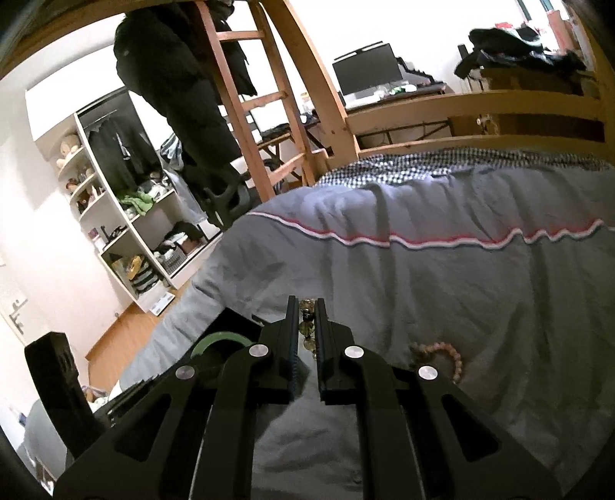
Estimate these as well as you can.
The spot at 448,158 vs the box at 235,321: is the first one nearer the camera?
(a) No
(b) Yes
a
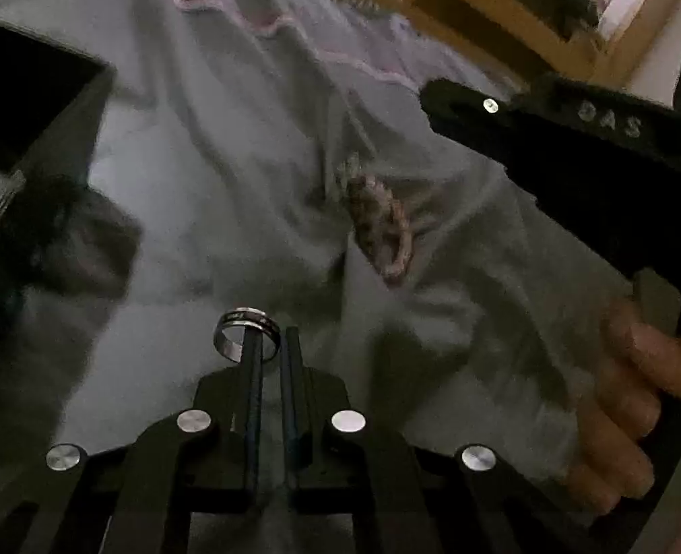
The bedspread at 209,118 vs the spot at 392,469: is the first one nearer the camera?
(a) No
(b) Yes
a
